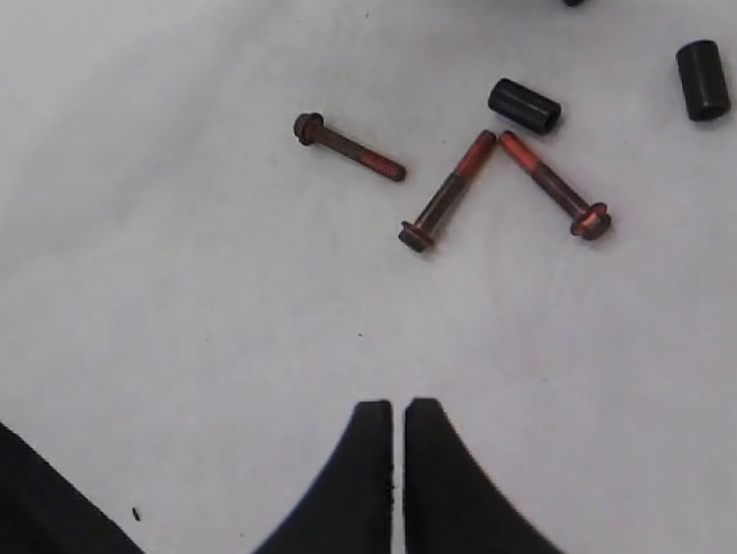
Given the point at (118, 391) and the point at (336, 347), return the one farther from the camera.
The point at (118, 391), it's more distant.
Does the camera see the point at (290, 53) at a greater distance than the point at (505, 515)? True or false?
True
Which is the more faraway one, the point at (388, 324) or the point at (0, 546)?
My answer is the point at (0, 546).
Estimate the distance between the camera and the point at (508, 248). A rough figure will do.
It's roughly 32 centimetres from the lens.
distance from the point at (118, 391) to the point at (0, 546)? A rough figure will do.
12 centimetres
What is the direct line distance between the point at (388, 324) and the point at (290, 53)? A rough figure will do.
I get 18 centimetres.
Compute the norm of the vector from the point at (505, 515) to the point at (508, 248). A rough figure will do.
It comes to 25 centimetres.
